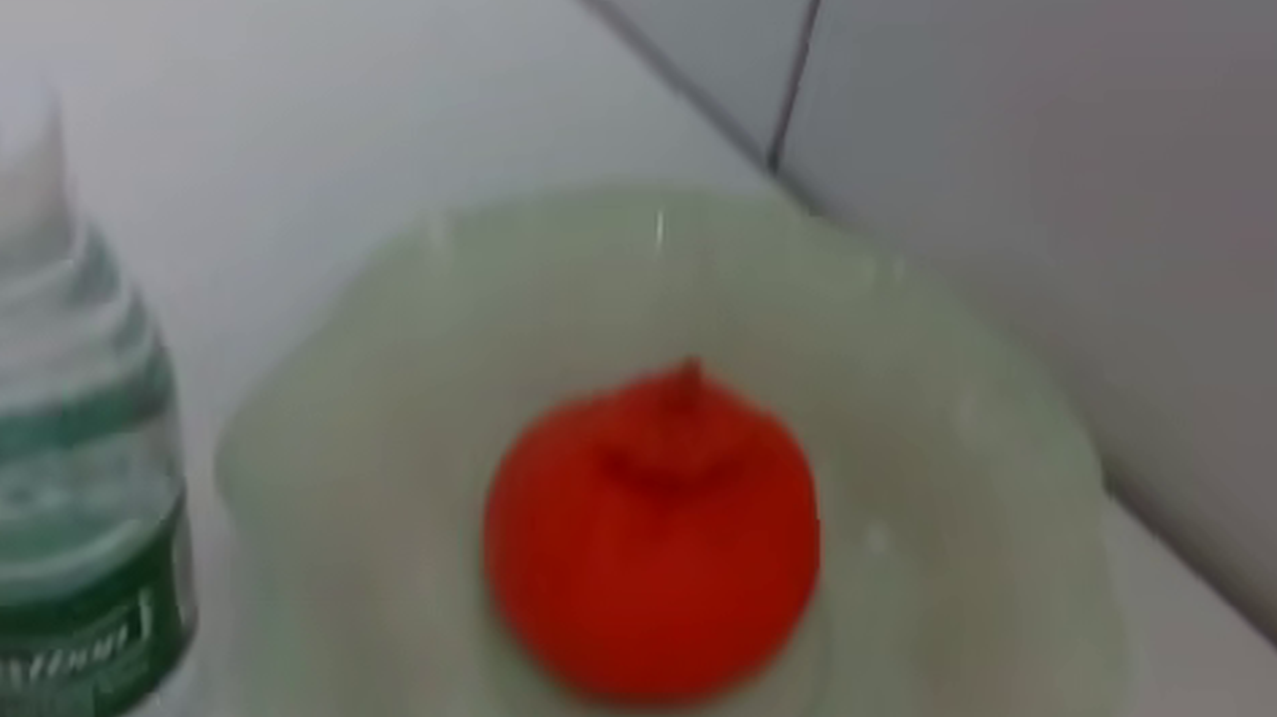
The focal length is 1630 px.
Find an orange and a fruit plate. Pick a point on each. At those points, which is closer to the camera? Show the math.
Orange: at (653, 531), depth ≈ 39.3 cm
Fruit plate: at (983, 469), depth ≈ 44.8 cm
Depths: 39.3 < 44.8
Answer: orange
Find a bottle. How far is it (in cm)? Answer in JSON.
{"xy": [33, 469], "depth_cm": 30.0}
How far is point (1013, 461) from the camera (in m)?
0.445
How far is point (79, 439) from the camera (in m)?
0.303
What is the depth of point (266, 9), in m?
0.574
